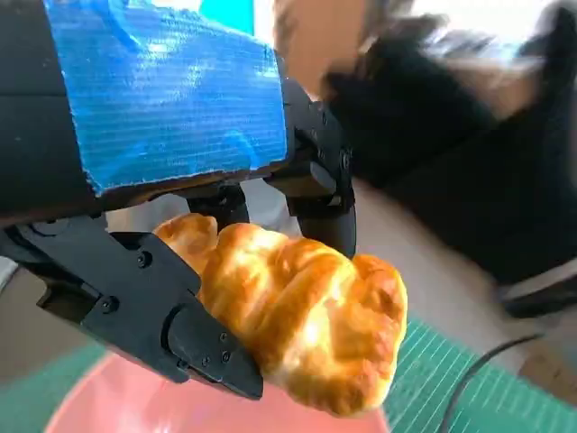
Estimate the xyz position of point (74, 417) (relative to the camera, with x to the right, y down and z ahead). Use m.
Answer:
(-0.132, 0.123, 0.217)

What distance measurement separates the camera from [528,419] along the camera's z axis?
0.991ft

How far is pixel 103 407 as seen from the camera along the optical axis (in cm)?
23.9

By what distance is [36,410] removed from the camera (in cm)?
30.0

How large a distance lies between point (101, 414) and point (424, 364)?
28.5cm

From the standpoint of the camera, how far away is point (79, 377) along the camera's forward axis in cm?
32.8

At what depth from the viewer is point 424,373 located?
34.0 centimetres

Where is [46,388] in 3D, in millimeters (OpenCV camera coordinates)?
(-219, 154, 318)

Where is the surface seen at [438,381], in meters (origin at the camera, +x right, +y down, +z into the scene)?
(0.144, 0.154, 0.334)

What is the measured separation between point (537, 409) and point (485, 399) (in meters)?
0.042

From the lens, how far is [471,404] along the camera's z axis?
0.313 m

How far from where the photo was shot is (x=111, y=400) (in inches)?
9.66

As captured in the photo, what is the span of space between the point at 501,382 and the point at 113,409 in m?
0.337

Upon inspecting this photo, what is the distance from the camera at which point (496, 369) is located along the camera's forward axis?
1.130 ft

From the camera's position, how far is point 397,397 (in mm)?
318
